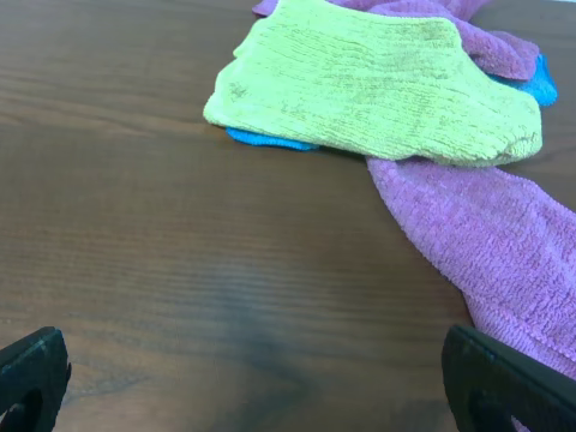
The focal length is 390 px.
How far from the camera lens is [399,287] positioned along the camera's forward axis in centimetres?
24.9

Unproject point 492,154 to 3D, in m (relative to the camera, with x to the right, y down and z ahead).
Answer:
(0.135, -0.041, 0.273)

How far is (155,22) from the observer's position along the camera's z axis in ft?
1.317

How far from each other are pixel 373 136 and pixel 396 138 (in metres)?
0.015

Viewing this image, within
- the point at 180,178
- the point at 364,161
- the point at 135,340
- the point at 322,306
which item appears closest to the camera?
the point at 135,340

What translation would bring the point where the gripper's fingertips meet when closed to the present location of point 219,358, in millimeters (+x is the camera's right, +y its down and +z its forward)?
(-27, 41, 110)

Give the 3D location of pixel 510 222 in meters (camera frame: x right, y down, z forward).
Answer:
(0.139, 0.004, 0.258)

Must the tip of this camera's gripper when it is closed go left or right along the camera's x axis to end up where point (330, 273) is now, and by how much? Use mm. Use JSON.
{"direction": "right", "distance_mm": 36}

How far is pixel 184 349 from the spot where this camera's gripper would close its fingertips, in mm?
124

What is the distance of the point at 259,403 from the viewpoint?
0.194 m

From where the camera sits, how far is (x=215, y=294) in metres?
0.226

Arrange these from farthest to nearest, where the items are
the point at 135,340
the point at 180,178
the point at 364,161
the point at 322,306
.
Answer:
1. the point at 364,161
2. the point at 180,178
3. the point at 322,306
4. the point at 135,340

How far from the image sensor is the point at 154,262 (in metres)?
0.232

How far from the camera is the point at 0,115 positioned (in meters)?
0.286

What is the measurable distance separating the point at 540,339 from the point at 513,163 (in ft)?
0.550

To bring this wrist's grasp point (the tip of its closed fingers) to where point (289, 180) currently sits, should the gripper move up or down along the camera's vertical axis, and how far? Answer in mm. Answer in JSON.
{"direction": "up", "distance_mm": 61}

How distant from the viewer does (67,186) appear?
0.838ft

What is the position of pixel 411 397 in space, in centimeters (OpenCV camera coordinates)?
(6.3, 9.5, 20.9)

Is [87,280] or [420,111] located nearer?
[87,280]

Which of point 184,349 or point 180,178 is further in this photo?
point 180,178

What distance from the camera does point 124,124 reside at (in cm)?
30.1

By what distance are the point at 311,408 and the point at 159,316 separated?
0.094 m

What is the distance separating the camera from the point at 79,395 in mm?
182

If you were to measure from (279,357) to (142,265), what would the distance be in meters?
0.097

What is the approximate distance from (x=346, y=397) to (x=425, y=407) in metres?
0.041

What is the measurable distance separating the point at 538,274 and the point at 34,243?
30.1 centimetres

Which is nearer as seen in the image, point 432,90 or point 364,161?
point 432,90
